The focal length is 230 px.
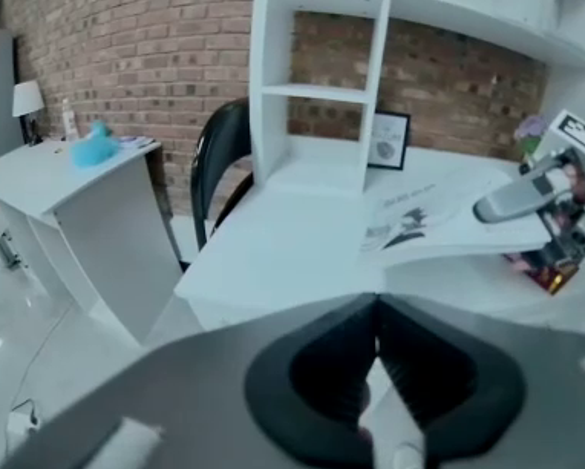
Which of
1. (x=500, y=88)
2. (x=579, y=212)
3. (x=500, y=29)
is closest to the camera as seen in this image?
(x=579, y=212)

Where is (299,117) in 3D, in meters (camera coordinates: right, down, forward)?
(0.006, -0.416, 0.776)

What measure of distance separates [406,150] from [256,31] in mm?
592

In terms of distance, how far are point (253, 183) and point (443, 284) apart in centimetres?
58.4

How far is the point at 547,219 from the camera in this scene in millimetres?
135

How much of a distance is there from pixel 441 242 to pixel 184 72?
1.046 m

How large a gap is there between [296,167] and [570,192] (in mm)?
667

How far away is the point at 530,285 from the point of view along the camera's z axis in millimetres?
289

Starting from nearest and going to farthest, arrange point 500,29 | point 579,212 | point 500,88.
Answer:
point 579,212 → point 500,29 → point 500,88

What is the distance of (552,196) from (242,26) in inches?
37.86

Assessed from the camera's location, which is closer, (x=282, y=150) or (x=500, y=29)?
(x=500, y=29)

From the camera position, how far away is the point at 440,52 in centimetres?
51.0

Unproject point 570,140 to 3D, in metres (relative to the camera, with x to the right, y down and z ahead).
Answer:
(0.257, -0.078, 0.102)

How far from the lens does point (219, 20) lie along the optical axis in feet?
2.102

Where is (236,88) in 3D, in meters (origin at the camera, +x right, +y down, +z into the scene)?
(-0.239, -0.522, 0.782)

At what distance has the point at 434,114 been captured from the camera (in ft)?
2.125

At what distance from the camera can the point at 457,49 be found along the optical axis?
18.99 inches

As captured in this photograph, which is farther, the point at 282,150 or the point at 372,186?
the point at 282,150

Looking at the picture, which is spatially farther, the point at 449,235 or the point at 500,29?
the point at 500,29

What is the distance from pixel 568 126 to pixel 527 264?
0.161 meters

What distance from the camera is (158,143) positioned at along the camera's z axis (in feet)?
3.261

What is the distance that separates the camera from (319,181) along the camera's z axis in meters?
0.631

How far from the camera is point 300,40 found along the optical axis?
622 millimetres
